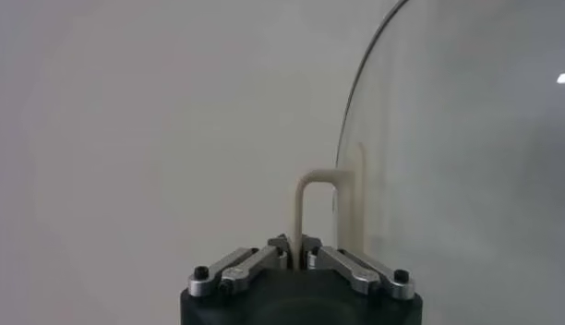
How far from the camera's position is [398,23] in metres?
0.486

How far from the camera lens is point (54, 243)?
54.1 centimetres

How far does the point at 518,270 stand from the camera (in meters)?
0.261

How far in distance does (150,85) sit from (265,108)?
0.200 meters

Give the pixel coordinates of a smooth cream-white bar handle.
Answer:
[298,209]

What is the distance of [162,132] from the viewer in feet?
1.717

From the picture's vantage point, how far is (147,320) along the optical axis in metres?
0.558

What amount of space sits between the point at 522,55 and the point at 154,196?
0.535 metres

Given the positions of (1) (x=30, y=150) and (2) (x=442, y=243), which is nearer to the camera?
(2) (x=442, y=243)

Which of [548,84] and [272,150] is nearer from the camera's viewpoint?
[548,84]

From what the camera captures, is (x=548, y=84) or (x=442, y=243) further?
(x=442, y=243)

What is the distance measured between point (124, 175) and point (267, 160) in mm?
254

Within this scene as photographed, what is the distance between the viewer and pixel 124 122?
52.1cm

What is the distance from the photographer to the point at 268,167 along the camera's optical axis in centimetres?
53.3

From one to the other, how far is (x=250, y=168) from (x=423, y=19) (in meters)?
0.343

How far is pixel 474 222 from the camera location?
1.031 ft

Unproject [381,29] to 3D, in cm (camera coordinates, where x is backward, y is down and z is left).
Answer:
(-51.1, -22.4, -16.7)

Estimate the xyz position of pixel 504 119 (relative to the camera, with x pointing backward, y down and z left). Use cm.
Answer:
(-27.7, -3.9, -20.4)
